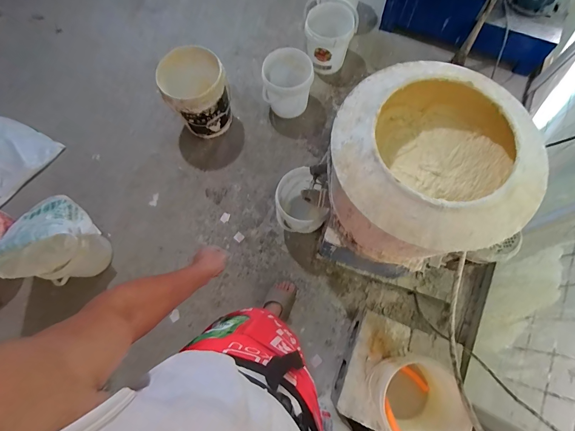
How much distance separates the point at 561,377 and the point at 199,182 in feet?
5.293

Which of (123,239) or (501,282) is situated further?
(123,239)

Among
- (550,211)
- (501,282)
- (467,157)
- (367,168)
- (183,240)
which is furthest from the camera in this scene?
(183,240)

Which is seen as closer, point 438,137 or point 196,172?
point 438,137

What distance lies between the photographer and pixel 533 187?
637 millimetres

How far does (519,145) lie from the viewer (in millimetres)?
641

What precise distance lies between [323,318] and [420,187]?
2.951 feet

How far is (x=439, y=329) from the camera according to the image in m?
1.345

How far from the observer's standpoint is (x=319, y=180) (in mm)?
1193

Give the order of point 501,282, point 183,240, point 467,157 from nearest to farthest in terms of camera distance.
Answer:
point 467,157
point 501,282
point 183,240

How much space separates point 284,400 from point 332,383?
1.024m

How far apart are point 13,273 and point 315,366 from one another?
4.354ft

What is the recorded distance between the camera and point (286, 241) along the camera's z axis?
154.7 cm

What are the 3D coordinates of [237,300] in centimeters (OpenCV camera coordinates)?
(-24.2, 40.9, 144.0)

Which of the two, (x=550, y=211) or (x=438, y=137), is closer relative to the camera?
(x=438, y=137)

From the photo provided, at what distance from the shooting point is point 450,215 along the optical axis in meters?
0.606

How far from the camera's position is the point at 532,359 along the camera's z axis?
972 millimetres

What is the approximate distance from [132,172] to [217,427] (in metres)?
1.948

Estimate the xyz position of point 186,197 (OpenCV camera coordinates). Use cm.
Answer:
(-54.2, -9.7, 161.9)

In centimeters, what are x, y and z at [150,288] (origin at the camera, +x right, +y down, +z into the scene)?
(-21.4, 11.4, 47.1)

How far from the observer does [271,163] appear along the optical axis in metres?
1.666

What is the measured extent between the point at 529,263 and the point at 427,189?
2.626 feet

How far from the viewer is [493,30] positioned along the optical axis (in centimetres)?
163.2
